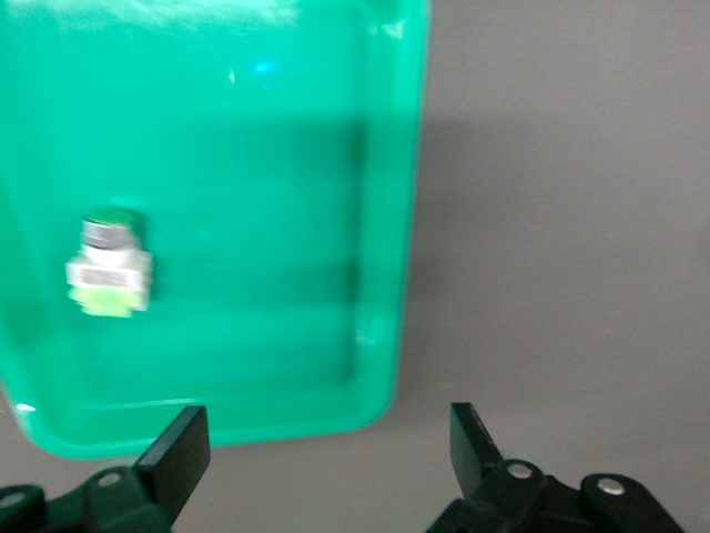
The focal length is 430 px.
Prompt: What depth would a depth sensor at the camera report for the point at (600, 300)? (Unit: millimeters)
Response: 375 millimetres

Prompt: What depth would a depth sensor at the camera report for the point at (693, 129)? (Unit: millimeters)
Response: 315 millimetres

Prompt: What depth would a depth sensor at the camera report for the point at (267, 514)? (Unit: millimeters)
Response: 425 millimetres

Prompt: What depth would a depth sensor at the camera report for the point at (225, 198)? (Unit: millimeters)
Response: 278 millimetres

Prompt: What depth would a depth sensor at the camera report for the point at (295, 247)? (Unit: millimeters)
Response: 302 millimetres

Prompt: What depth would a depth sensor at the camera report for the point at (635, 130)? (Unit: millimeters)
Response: 307 millimetres

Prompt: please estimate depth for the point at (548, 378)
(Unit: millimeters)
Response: 408 millimetres

